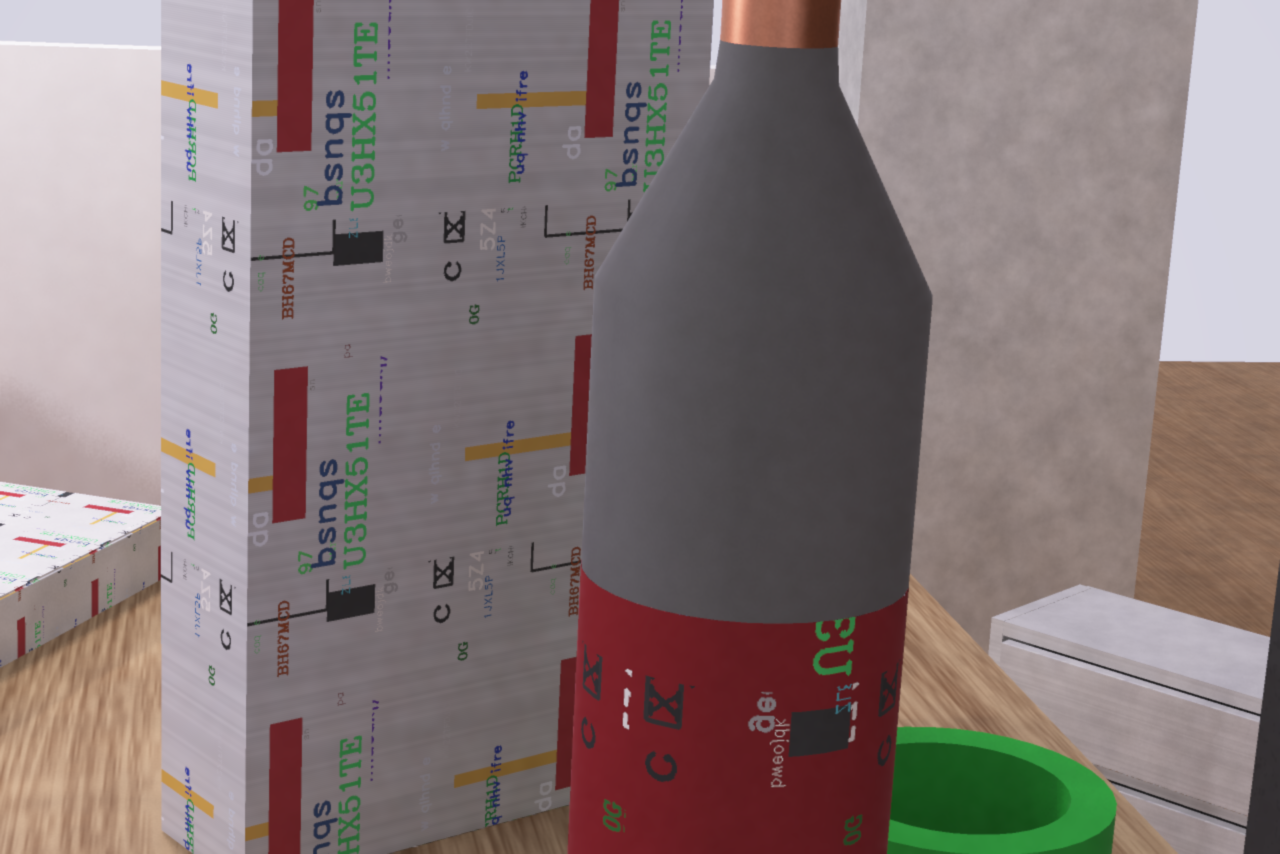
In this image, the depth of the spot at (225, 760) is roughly 76 centimetres.
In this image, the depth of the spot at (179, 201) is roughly 74 centimetres.
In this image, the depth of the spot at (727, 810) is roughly 59 centimetres.
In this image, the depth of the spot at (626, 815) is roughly 60 centimetres.
